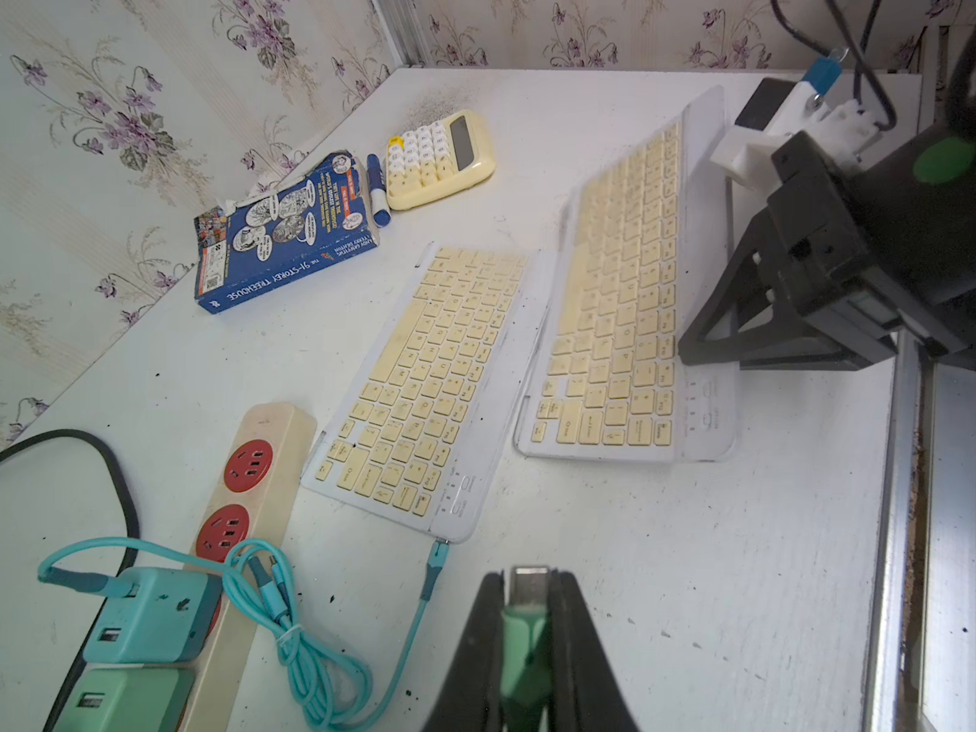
Of the two, the wireless keyboard near (406, 453) and the plug near (154, 623), the farther is the wireless keyboard.
Based on the photo, the length of the wireless keyboard near (406, 453) is estimated at 23.7 cm.
The Euclidean distance from the plug near (154, 623) to the wireless keyboard near (406, 453) measures 15.3 cm.
